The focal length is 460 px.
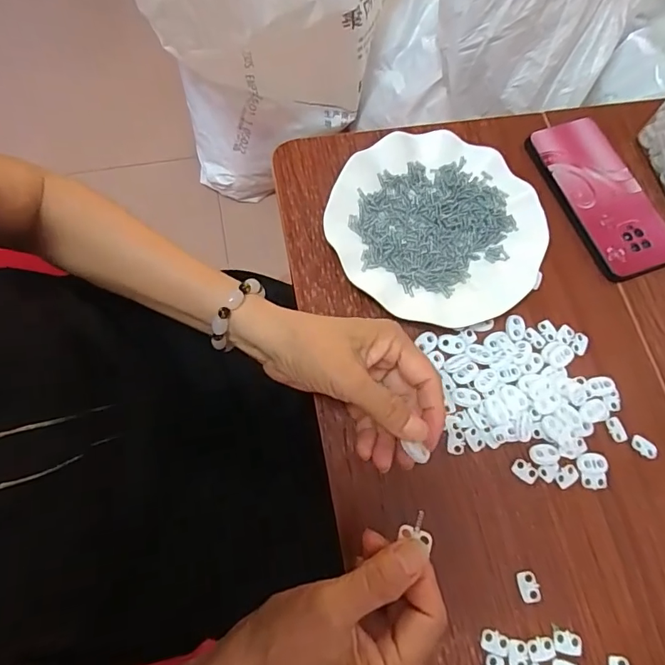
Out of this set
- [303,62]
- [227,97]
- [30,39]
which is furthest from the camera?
[30,39]

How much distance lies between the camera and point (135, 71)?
56.54 inches

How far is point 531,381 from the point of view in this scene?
382 millimetres

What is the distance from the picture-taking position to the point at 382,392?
282 mm

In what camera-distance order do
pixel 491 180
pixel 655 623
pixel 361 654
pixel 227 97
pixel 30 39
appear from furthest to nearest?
pixel 30 39 → pixel 227 97 → pixel 491 180 → pixel 655 623 → pixel 361 654

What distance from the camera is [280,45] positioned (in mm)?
664

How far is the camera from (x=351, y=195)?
0.41 m

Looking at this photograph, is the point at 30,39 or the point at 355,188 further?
the point at 30,39

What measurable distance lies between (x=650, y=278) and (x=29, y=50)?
1794 millimetres

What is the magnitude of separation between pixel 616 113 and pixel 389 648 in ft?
1.75

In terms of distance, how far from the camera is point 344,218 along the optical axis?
39.5cm

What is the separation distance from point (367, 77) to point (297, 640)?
82.8cm

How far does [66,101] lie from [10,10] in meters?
0.29

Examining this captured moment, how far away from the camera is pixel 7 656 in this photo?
40.1 centimetres

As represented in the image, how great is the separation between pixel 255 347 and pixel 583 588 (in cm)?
28.9

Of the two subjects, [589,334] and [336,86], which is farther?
[336,86]

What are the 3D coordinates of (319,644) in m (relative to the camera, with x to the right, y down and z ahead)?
(-0.008, 0.160, 0.256)

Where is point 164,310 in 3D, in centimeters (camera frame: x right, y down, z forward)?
(-12.5, -1.8, 33.5)

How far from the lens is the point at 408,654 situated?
10.24 inches

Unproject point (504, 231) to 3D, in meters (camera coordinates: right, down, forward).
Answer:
(0.153, -0.092, 0.416)

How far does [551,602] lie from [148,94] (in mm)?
1762

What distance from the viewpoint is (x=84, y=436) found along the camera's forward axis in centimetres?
40.3

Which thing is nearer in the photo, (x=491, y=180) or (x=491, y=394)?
(x=491, y=394)
